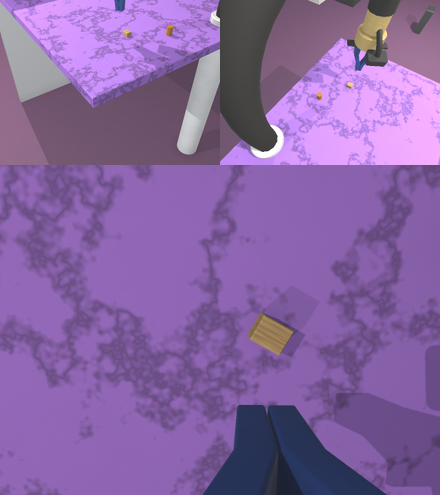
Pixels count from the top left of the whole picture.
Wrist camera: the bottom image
point-to-point distance the surface at column 11, row 484–the surface at column 133, row 284 (cm):
15.5
the surface at column 425, row 482 / the block at column 270, row 333 distance (cm):
15.6
depth of the block at column 270, row 333 (cm):
17.1
depth to the surface at column 133, row 284 (cm):
17.7
